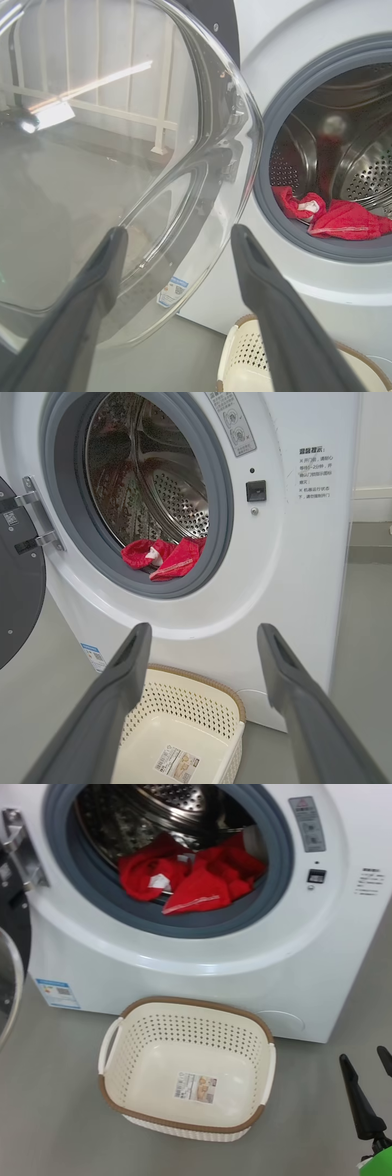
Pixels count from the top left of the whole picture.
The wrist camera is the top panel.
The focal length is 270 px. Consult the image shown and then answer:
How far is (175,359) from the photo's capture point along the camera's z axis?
1.733 feet

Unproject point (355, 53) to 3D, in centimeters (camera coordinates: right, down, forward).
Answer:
(21.1, -19.0, 37.0)

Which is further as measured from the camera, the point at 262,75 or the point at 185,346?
the point at 185,346

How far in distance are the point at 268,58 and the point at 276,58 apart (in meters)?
0.01

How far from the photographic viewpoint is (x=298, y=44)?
0.38 m

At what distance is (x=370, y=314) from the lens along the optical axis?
18.63 inches

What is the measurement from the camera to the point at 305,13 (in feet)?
1.18

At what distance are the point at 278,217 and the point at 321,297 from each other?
17.1 centimetres

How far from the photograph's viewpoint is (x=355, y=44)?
365 millimetres

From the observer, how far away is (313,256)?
495 millimetres

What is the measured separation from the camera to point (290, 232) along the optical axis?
1.609 feet

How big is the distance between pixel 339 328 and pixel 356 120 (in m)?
0.51

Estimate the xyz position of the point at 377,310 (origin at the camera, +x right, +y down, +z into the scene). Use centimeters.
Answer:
(31.4, 19.8, 46.5)

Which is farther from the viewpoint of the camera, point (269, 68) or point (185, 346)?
point (185, 346)

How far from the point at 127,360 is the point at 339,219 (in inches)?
19.07

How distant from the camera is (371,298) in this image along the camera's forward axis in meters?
0.47

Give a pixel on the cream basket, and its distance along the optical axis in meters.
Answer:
(243, 354), 0.550 meters
